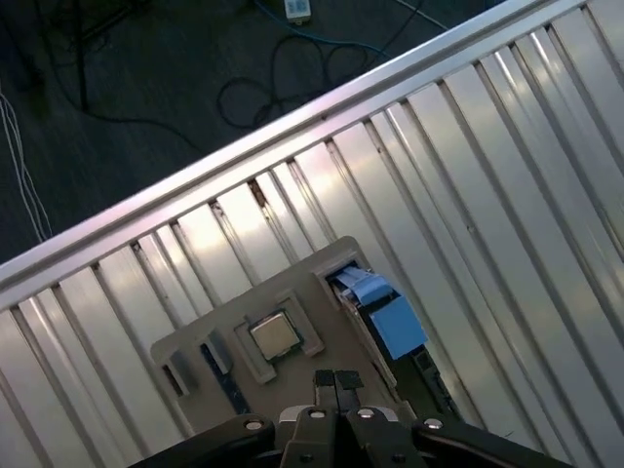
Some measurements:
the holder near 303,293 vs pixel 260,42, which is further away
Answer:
pixel 260,42
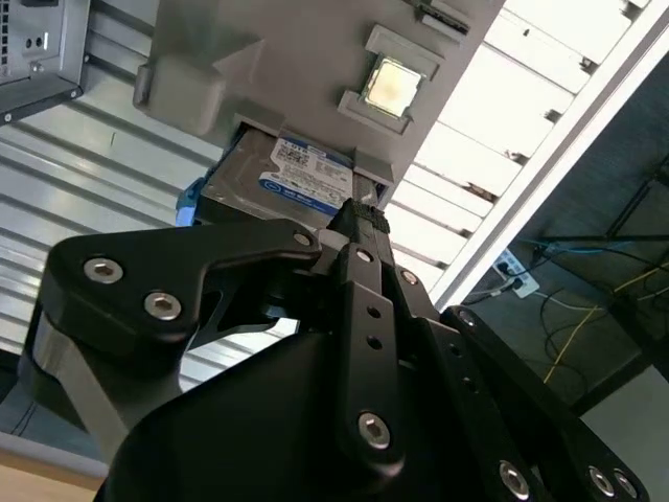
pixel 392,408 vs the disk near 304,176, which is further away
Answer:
the disk near 304,176
